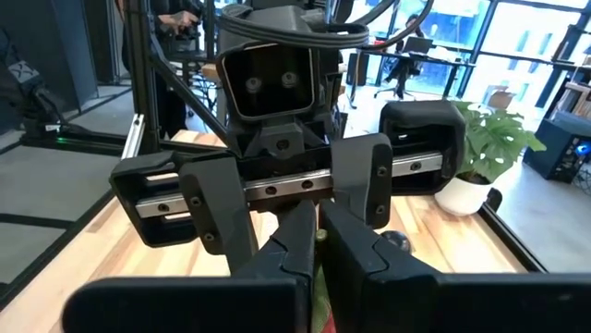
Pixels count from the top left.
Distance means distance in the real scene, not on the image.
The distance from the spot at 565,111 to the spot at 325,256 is 167.2 inches.
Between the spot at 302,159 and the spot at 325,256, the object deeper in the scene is the spot at 302,159.
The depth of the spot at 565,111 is 124.7 inches.
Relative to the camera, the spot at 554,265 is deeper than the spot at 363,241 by 68.5 inches.
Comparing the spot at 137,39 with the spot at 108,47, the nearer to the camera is the spot at 137,39.
